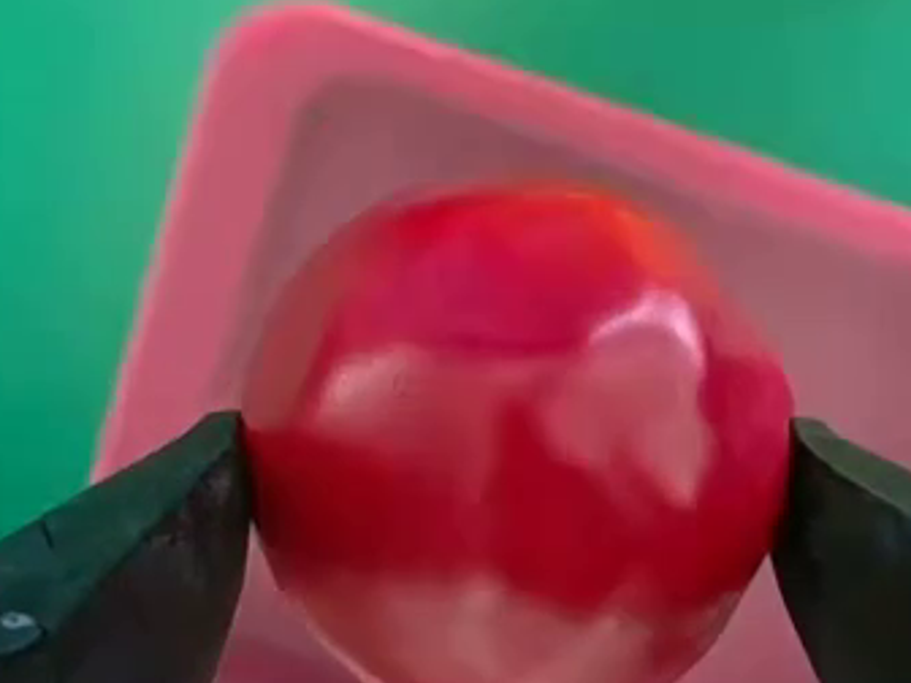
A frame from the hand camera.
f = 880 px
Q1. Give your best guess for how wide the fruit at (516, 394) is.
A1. It's about 2.4 inches across.

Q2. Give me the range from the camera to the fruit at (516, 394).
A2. I'd estimate 3.4 inches.

